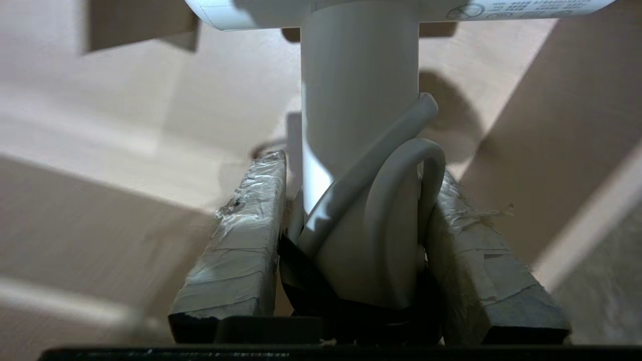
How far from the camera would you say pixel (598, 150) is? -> 15.4cm
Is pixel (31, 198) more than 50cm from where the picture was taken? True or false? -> false
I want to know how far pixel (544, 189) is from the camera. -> 17.8cm
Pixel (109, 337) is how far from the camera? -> 20.8cm
